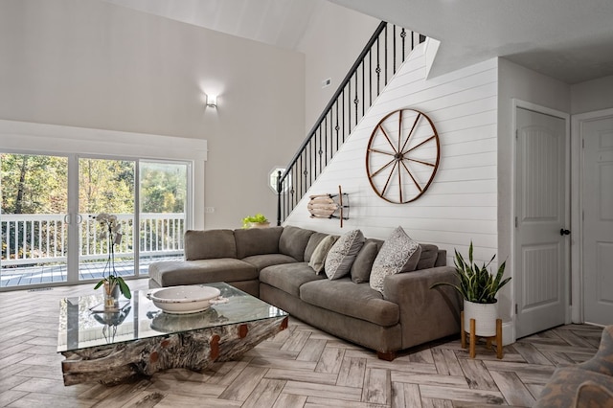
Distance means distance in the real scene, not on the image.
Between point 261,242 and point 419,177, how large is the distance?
2357 mm

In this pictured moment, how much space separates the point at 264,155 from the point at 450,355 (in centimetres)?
516

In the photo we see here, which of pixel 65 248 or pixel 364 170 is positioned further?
pixel 65 248

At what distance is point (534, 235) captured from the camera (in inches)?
137

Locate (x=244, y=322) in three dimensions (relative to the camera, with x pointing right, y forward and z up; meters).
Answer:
(-0.41, 2.53, -0.78)

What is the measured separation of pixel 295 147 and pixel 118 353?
590 centimetres

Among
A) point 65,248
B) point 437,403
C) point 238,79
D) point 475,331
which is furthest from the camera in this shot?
point 238,79

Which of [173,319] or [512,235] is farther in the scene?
[512,235]

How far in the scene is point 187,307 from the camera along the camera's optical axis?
2.63 m

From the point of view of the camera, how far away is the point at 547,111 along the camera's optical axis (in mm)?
3590

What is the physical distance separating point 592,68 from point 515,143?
1.03 meters

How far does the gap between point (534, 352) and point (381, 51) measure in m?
4.59

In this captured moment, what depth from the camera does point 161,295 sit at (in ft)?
9.42

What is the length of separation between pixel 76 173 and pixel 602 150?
6454mm

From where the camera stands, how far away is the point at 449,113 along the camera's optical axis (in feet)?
11.4

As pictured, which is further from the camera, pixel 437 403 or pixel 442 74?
pixel 442 74

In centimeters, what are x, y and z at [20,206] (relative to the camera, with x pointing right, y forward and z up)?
(-393, 527, -3)

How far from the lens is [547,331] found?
3.55 m

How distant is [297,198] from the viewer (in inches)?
281

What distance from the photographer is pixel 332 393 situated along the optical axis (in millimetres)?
2320

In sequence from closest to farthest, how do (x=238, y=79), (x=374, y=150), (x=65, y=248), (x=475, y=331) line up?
(x=475, y=331) → (x=374, y=150) → (x=65, y=248) → (x=238, y=79)

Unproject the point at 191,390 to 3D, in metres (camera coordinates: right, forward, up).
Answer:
(-0.71, 2.35, -1.14)

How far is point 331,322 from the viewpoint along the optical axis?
3242 mm
